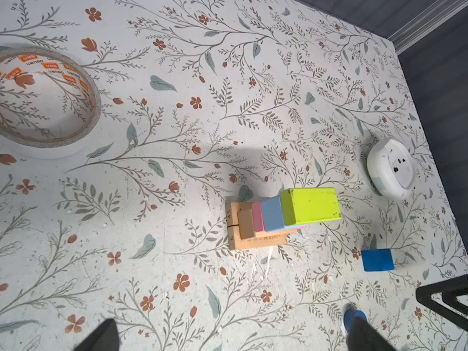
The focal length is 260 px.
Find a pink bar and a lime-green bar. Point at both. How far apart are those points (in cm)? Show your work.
Pink bar: pixel (257, 205), depth ≈ 26.9 cm
Lime-green bar: pixel (308, 205), depth ≈ 23.4 cm
Difference in the image plane ≈ 4.3 cm
Depth difference = 26.9 - 23.4 = 3.5 cm
Total distance = √(difference in the image plane² + depth difference²) = √(4.3² + 3.5²) = 5.5 cm
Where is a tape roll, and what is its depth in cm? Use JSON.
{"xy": [35, 94], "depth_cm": 24.4}
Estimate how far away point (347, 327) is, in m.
0.351
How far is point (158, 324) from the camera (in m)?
0.244
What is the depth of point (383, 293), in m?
0.410
